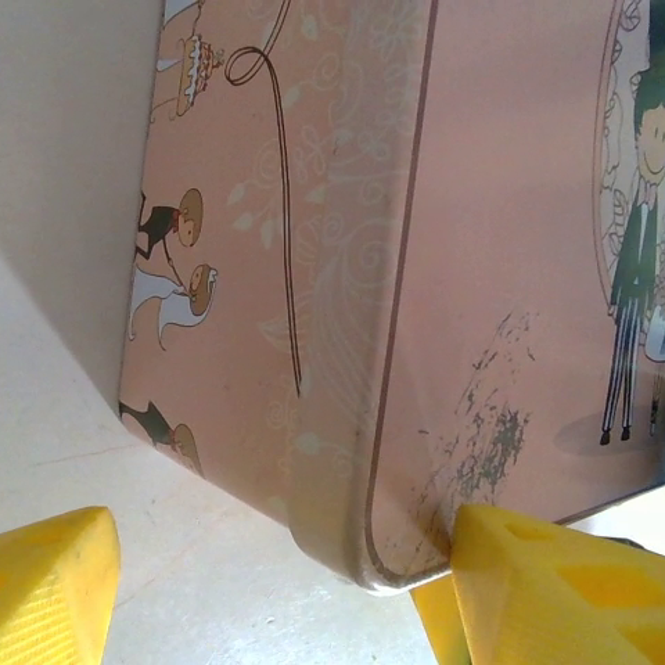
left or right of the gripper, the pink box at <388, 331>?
Right
